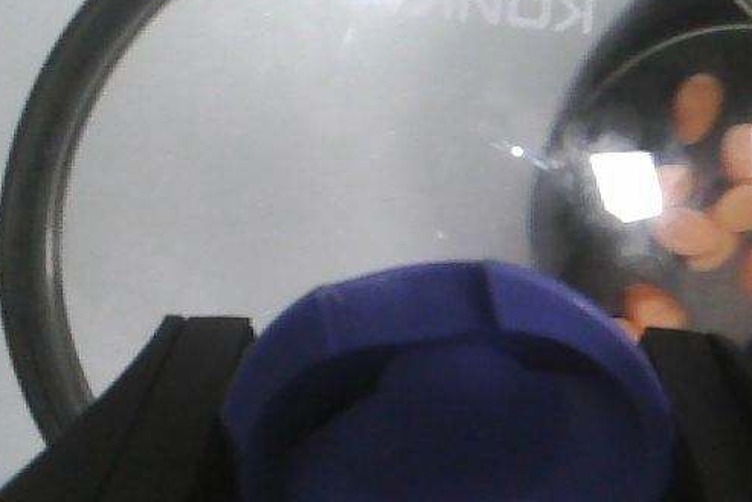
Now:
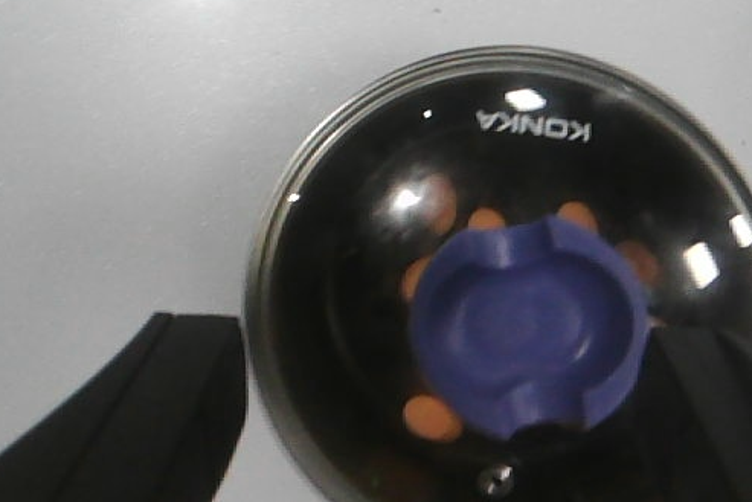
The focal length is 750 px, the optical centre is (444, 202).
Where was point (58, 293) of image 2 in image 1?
[253, 124]
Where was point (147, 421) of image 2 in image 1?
on the gripper
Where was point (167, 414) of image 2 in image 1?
on the gripper
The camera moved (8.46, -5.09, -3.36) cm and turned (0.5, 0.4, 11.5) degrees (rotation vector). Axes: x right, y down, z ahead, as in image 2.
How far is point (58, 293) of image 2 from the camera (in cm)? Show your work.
In image 1: (253, 124)
Lens distortion: small
With the camera's turn undone = (253, 124) rotated by (-0.5, -0.4, -11.5) degrees = (236, 171)
Disparity in x = 236 - 58 = 178 px
Pixels from centre = 236 - 444 = -208 px
Depth = (focal length × move right - pixels from centre × move ahead) / disparity = (750 × 8.46 - (-208) × (-3.36)) / 178 = (6345 - 698.88) / 178 = 5646.12 / 178 = 31.7 cm
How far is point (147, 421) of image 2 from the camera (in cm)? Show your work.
In image 1: it moves with the camera, so can't triangulate
Depth ≈ 8.8 cm
